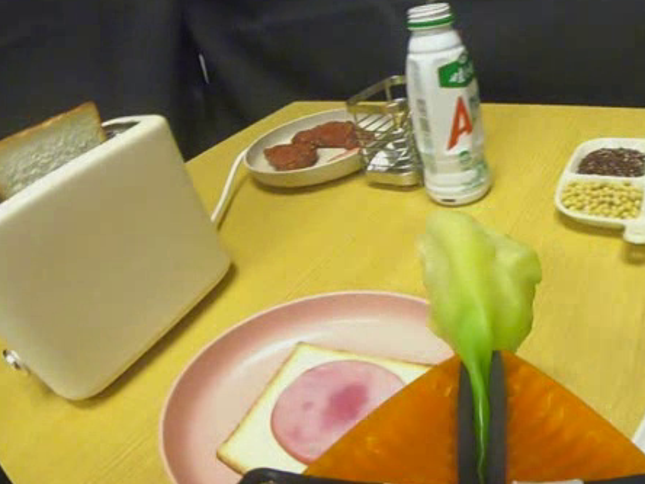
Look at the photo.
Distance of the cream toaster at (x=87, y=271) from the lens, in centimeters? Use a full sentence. The cream toaster at (x=87, y=271) appears at a camera distance of 31.7 cm.
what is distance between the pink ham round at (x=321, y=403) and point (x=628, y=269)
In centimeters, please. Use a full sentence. The Euclidean distance from the pink ham round at (x=321, y=403) to point (x=628, y=269) measures 24.0 cm.
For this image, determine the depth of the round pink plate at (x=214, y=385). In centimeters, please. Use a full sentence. The estimated depth of the round pink plate at (x=214, y=385) from the camera is 30.4 cm.
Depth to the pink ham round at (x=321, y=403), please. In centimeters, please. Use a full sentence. The pink ham round at (x=321, y=403) appears at a camera distance of 25.4 cm.
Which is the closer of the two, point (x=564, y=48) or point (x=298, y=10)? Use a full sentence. In the comparison between point (x=564, y=48) and point (x=298, y=10), the closer to the camera is point (x=564, y=48).
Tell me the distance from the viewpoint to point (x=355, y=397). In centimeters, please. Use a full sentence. The camera sees point (x=355, y=397) at a depth of 25.1 cm.
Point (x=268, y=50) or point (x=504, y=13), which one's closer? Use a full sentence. Comparing point (x=504, y=13) and point (x=268, y=50), the smaller distance from the camera belongs to point (x=504, y=13).
